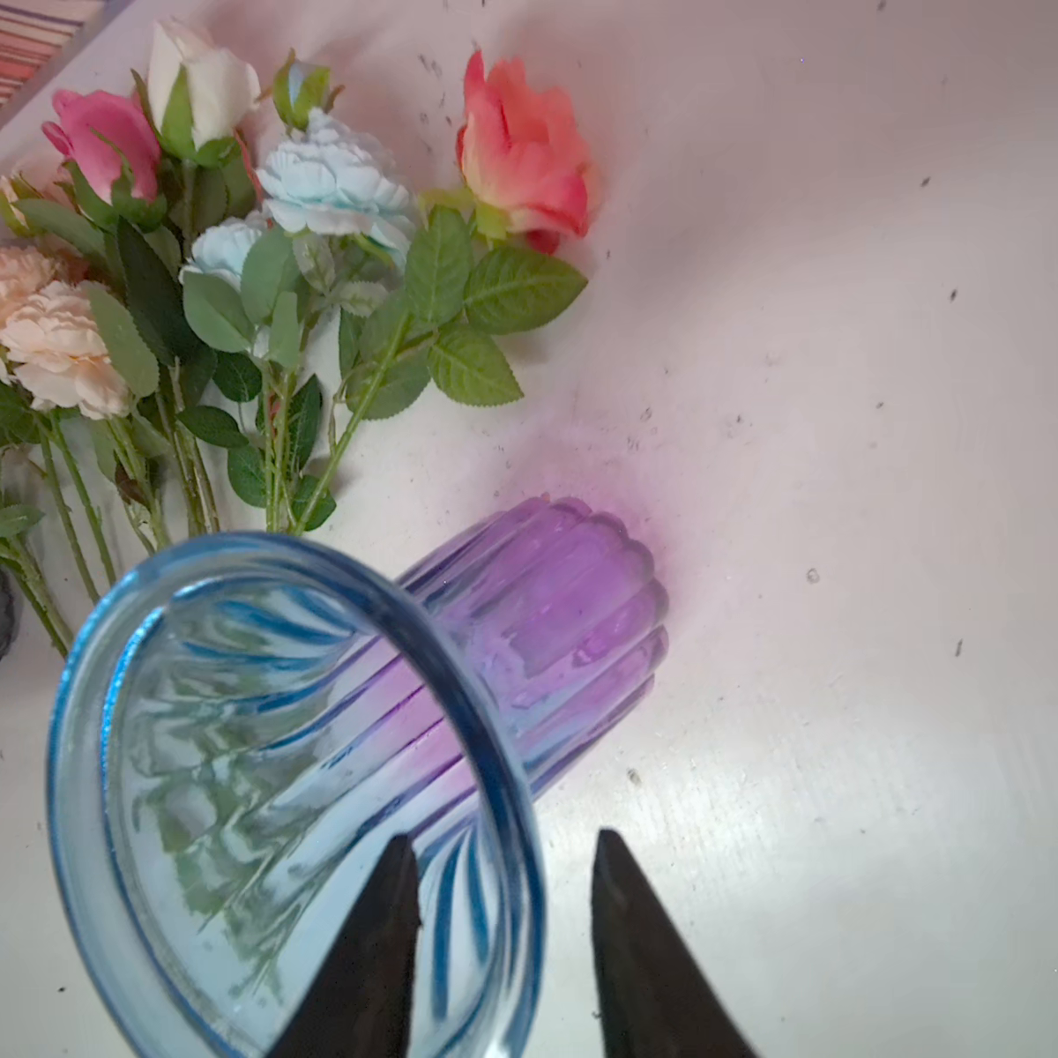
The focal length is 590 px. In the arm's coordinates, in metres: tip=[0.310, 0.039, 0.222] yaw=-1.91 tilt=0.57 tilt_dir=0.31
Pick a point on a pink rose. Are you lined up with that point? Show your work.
Pink rose: at (524, 156)
Where the gripper would land: (486, 865)
Offset right in the picture: about -0.039 m (measured in the arm's xy plane; from this camera angle, the point appears right of the landing spot)
Offset up in the picture: about 0.190 m
Picture right, in the arm's axes = (cos(yaw), sin(yaw)) = (cos(-1.91), sin(-1.91)) = (-0.333, -0.943)
Picture up, in the arm's axes = (-sin(yaw), cos(yaw)) = (0.943, -0.333)
Move = offset right * picture right + offset up * picture up = -0.039 * (-0.333, -0.943) + 0.190 * (0.943, -0.333) = (0.192, -0.026) m
New position = tip + move = (0.310, 0.039) + (0.192, -0.026) = (0.502, 0.013) m
Length of the move = sqrt(0.192^2 + (-0.026)^2) = 0.194 m
Lined up (within 0.02 m)? 0.194 >= 0.02, so no
